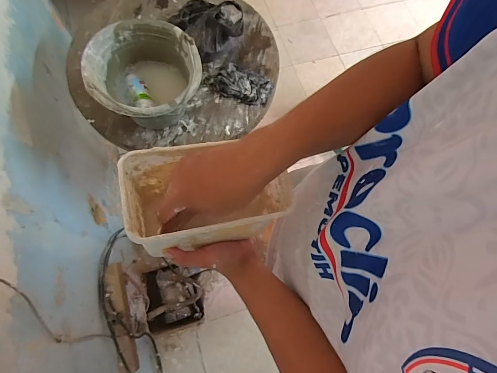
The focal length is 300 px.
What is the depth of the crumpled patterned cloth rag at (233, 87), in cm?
82.2
